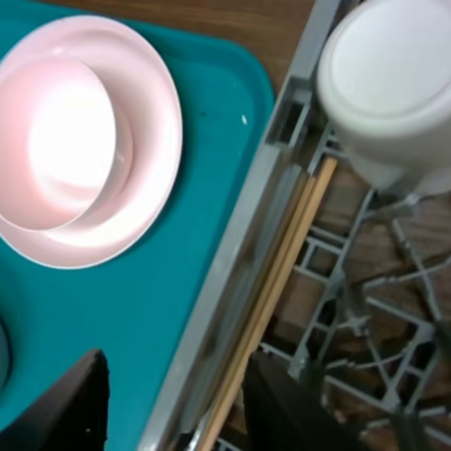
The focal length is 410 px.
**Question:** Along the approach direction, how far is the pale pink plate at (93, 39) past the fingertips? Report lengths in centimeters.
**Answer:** 25.2 cm

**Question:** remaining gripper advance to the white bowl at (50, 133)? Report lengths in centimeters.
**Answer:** 24.8 cm

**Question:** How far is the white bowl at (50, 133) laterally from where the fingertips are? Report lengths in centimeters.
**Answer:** 9.9 cm left

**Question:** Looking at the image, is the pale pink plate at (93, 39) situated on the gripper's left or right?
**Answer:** left

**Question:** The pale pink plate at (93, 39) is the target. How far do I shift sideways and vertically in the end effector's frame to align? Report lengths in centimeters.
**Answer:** 6.1 cm left; 7.1 cm up

